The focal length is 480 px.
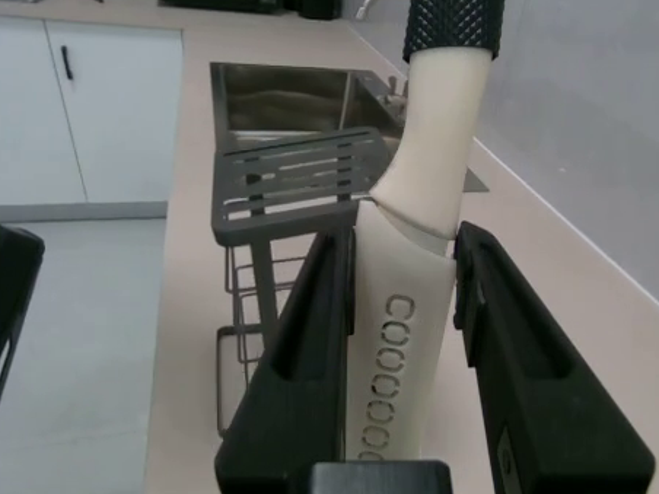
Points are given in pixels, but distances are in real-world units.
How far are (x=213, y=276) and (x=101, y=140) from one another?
1.26m

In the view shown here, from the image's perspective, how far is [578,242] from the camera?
0.58 metres

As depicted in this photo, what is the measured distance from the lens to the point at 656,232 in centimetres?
53.6

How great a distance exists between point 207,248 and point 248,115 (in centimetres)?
51.1

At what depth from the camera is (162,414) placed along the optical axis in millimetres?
395

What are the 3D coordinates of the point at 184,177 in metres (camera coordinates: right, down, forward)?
(-0.213, -0.103, 0.721)

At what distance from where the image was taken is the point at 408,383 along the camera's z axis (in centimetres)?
12.1

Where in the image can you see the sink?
[286, 95]

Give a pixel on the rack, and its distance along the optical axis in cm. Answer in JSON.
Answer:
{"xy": [296, 171], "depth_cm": 30.2}

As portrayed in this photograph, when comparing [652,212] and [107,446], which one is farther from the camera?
[107,446]

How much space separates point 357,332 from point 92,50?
1.60 metres

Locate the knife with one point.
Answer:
(441, 118)

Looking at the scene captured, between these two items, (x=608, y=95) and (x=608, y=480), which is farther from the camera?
(x=608, y=95)

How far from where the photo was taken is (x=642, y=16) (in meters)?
0.53

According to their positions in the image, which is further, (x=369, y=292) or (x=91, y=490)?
(x=91, y=490)

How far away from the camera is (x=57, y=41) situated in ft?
4.64

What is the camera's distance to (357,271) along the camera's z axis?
108mm

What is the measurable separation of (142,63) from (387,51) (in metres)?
0.73

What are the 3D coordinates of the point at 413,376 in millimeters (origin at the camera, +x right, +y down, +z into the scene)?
(22, 33, 119)

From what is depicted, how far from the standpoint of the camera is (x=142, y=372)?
1.22 meters
